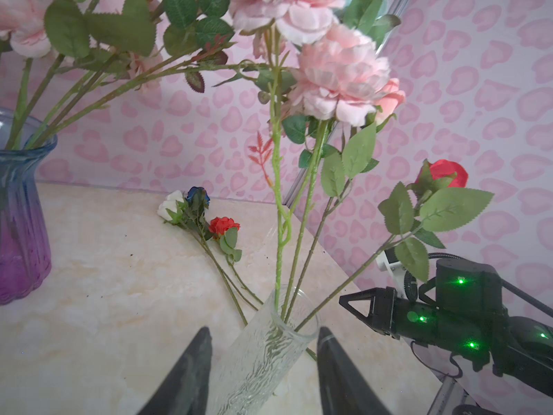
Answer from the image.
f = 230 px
[request] quick q: pixel column 403, row 359 under 36 centimeters from the cam? (yes/no)
[reply] No
[request] quick q: pixel column 116, row 391 under 10 centimeters from the cam? (yes/no)
[reply] No
[request] quick q: pixel column 29, row 40 under 9 centimeters from the cam? (yes/no)
[reply] No
[request] quick q: pixel column 214, row 273 under 90 centimeters from the cam? (yes/no)
[reply] Yes
